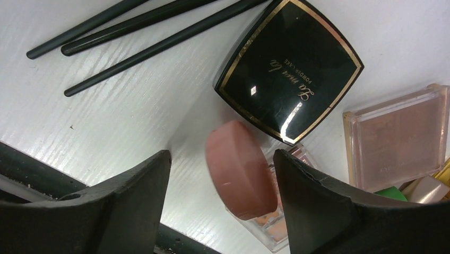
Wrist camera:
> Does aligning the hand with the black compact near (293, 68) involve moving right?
Yes.
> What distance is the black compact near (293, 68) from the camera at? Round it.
12 cm.
